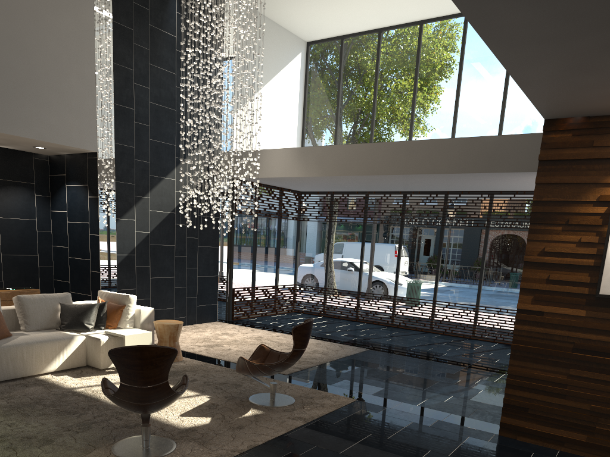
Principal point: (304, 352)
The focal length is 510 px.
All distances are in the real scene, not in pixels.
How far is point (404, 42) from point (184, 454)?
9.60 meters

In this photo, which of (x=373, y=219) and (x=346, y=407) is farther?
(x=373, y=219)

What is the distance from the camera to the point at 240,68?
9.70 m

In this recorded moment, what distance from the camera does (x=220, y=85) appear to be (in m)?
8.21

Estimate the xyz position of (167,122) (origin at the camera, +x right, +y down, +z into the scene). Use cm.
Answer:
(-228, -381, 854)

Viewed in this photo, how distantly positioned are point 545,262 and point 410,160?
13.7 feet

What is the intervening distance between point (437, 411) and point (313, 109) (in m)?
8.52

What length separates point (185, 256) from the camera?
934 centimetres

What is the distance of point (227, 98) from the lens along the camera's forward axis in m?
7.98

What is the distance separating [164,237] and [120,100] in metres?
2.18

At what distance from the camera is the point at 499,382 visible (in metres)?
6.84

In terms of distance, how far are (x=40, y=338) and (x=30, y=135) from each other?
9.54ft

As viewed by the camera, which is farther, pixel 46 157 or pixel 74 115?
pixel 46 157

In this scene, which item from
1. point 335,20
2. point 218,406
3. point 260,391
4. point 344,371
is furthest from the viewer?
point 335,20

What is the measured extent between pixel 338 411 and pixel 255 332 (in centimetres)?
435

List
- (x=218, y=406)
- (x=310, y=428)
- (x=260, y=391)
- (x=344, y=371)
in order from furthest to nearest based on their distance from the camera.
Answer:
1. (x=344, y=371)
2. (x=260, y=391)
3. (x=218, y=406)
4. (x=310, y=428)

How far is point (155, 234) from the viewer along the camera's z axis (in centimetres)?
872

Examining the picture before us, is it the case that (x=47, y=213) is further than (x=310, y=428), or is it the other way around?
(x=47, y=213)

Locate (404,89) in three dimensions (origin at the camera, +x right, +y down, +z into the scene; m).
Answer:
(1.98, -5.21, 10.19)

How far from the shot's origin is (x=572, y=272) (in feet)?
14.2

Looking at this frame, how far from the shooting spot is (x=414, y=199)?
33.8ft

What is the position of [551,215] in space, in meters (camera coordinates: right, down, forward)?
(2.09, -1.16, 4.36)

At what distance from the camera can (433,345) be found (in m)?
9.22
